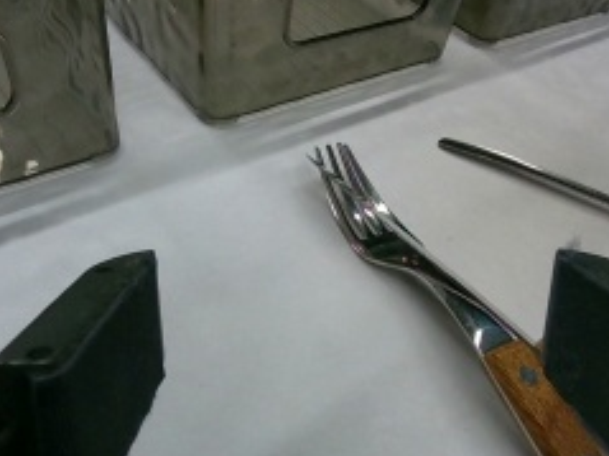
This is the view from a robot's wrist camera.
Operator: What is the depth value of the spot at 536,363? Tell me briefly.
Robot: Depth: 153 millimetres.
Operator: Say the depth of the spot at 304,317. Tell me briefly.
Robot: It's roughly 179 millimetres from the lens.
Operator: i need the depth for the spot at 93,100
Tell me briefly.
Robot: 198 millimetres, roughly.
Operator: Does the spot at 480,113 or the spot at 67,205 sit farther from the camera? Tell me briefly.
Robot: The spot at 480,113 is deeper.
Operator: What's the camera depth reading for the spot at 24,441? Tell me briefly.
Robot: Depth: 65 millimetres.
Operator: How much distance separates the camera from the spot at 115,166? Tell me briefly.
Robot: It's about 216 millimetres away.
